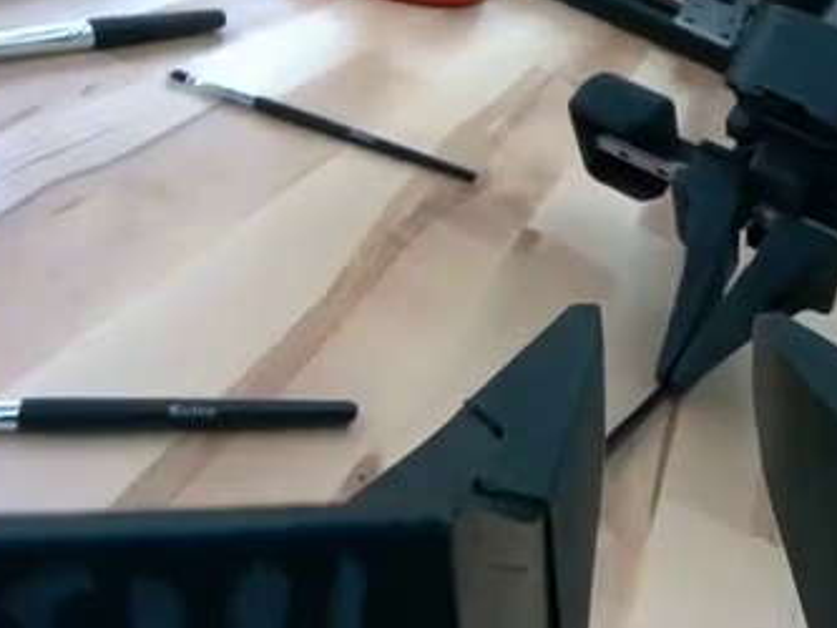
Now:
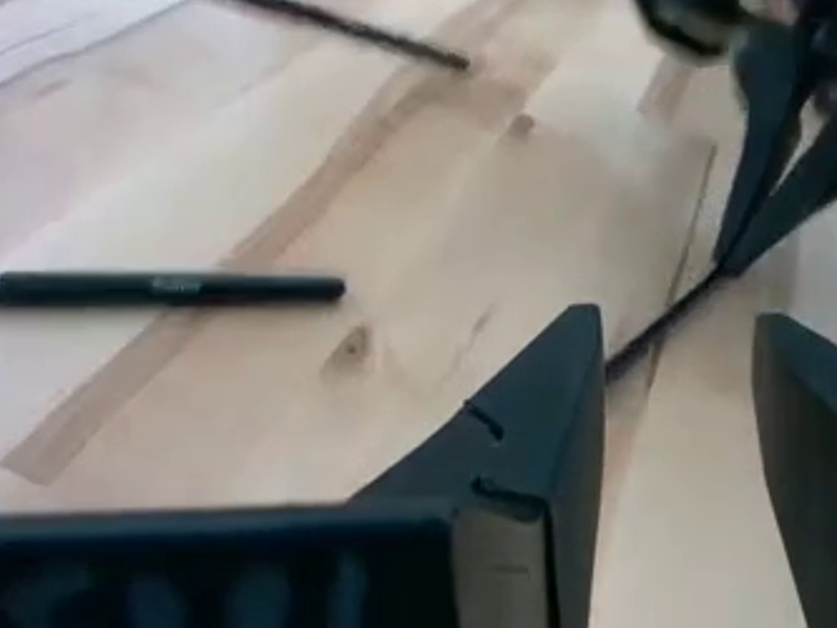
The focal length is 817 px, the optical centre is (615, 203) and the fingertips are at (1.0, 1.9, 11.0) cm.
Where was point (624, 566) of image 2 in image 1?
out of view
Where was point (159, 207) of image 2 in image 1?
[175, 329]
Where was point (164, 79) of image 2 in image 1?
[181, 194]
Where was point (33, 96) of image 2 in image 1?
[53, 213]
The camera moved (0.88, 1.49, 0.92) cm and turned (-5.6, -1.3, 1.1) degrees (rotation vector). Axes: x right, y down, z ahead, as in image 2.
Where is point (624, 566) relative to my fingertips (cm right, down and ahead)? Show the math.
Match in image 1: out of view, so can't triangulate
Depth ≈ 20.3 cm
Right of the camera = (x − centre x) × depth / focal length = (624 − 615) × 20.3 / 817 = 0.2 cm
Down from the camera = (y − centre y) × depth / focal length = (566 − 203) × 20.3 / 817 = 9.0 cm
Offset = (right, down, depth) − fingertips = (0.2, 9.0, 20.3) − (1.0, 1.9, 11.0) = (-0.8, 7.1, 9.3) cm
Would closing now pinch that exact spot? no
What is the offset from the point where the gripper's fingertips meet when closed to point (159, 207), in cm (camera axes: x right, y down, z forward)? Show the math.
Match in image 1: (175, 329)
Lens distortion: small
With the camera's turn undone = (175, 329) rotated by (5.6, 1.3, -1.1) degrees = (205, 255)
Parallax in y = 255 − 207 = 48 px
Pixels from centre = 255 − 203 = 52 px
Depth = (focal length × move down − pixels from centre × move ahead) / parallax = (817 × 1.49 − 52 × 0.92) / 48 = (1217.33 − 47.84) / 48 = 1169.49 / 48 = 24.4 cm
Right of the camera = (x − centre x) × depth / focal length = (159 − 615) × 24.4 / 817 = -13.6 cm
Down from the camera = (y − centre y) × depth / focal length = (207 − 203) × 24.4 / 817 = 0.1 cm
Offset = (right, down, depth) − fingertips = (-13.6, 0.1, 24.4) − (1.0, 1.9, 11.0) = (-14.6, -1.8, 13.4) cm
Would closing now pinch that exact spot? no
